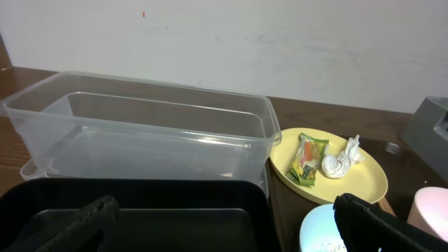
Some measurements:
Is the plate located at (367,183) located at a straight-line distance greater than 85 cm from the gripper's fingertips? Yes or no? Answer: no
Horizontal direction for moving the black tray located at (141,211) to the plate located at (367,183)? (left/right) Answer: right
Gripper needs to line up with the tub located at (141,126). Right or left? Answer: left
In which vertical direction, as seen in the image, should the gripper move to get closer to the black tray located at (141,211)? Answer: down
Does the gripper undershoot the black tray located at (141,211) with its fingertips when it advances 30 cm in its pointing direction? Yes or no? Answer: no
fingertips past the tub located at (141,126) after moving the gripper 8.5 cm forward? Yes or no? Answer: no
